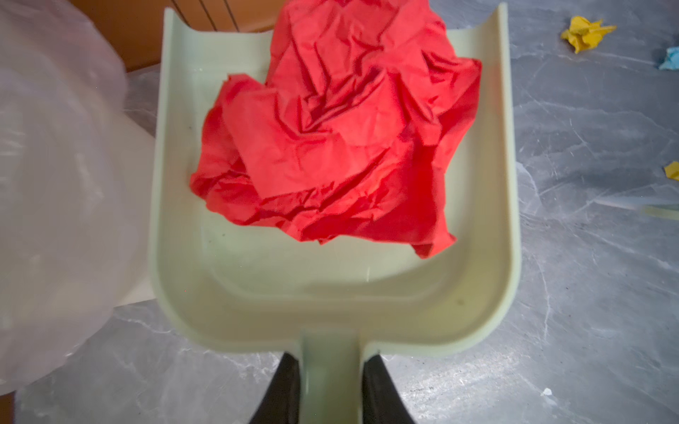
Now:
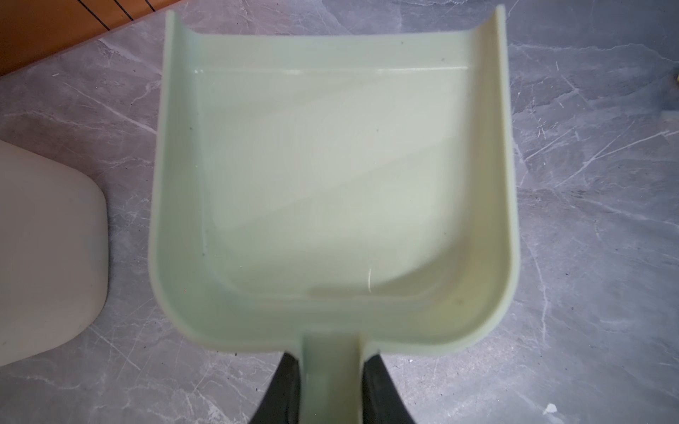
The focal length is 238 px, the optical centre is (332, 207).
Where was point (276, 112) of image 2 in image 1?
hidden
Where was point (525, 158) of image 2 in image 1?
[540, 193]
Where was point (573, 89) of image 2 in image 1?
[582, 142]
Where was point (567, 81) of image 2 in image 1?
[578, 135]
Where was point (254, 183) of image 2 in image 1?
hidden
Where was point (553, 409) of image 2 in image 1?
[548, 392]
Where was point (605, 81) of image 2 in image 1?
[609, 138]
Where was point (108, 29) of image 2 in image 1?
hidden
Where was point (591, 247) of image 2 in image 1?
[588, 269]
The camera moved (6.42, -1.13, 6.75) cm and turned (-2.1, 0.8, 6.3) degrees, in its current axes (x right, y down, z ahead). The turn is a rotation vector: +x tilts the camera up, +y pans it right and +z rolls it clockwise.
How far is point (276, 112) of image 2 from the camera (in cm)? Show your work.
In image 1: hidden, so can't triangulate
Estimated depth ~ 10.7 cm
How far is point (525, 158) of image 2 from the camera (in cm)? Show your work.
In image 1: (540, 193)
Lens distortion: small
Without the rotation = (540, 193) rotated by (2.1, -0.8, -6.3) degrees = (532, 162)
Parallax in x = 532 - 525 = 7 px, too small to triangulate
Estimated depth ~ 26.2 cm
